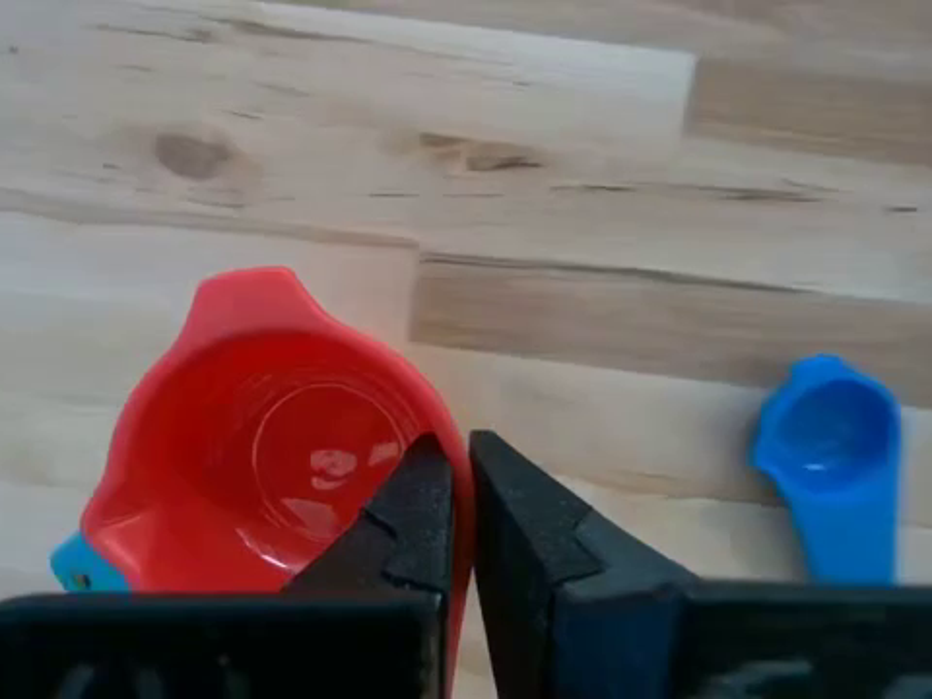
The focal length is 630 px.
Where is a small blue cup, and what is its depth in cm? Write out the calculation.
Position in the image: (830, 451)
Edge pixels: (751, 467), (900, 473)
Apparent size = √((900 - 751)² + (473 - 467)²) = 149 px
True size ≈ 6.0 cm
Depth = focal length × true size / apparent size = 630 × 6.0 / 149 = 25.4 cm
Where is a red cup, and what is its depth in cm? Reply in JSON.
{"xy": [276, 461], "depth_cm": 12.8}
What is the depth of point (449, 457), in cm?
9.3
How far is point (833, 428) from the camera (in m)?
0.26
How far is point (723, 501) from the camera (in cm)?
28.0
